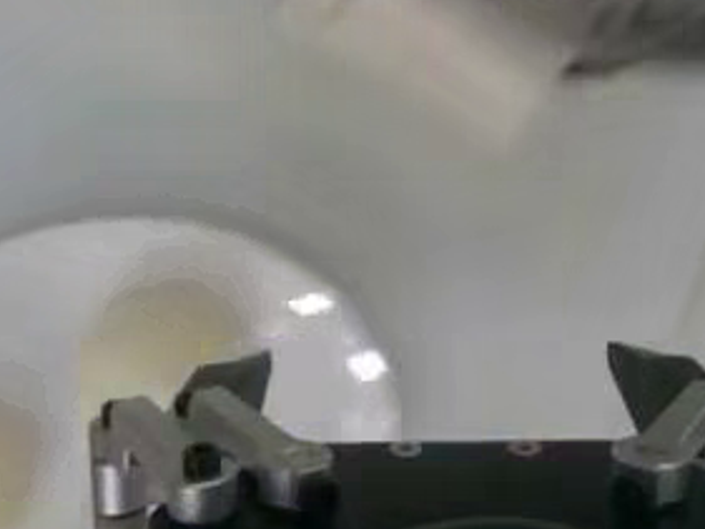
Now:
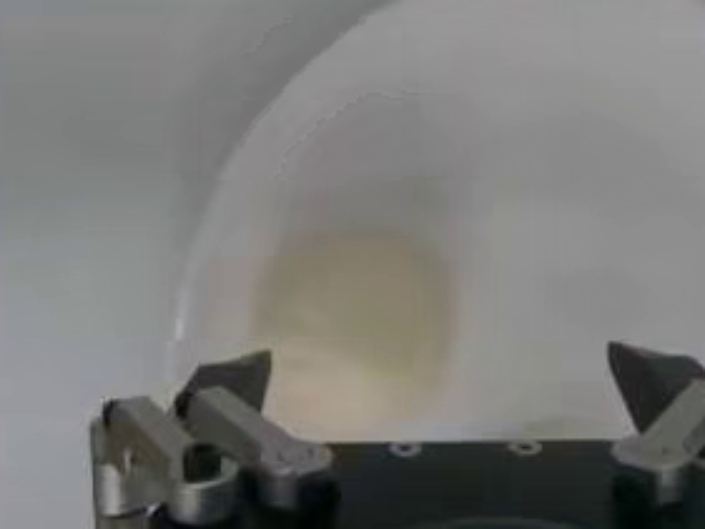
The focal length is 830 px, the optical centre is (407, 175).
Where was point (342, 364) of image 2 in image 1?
out of view
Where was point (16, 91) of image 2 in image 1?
out of view
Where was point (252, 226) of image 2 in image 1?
out of view
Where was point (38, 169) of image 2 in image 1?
out of view
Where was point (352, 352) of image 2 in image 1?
out of view
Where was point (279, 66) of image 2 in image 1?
out of view
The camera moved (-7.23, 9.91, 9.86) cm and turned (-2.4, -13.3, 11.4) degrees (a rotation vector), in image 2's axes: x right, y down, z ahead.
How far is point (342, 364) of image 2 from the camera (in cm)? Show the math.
Match in image 1: out of view, so can't triangulate
Estimated depth ≈ 34.3 cm
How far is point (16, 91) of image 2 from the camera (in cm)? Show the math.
Match in image 1: out of view, so can't triangulate
Estimated depth ≈ 31.6 cm
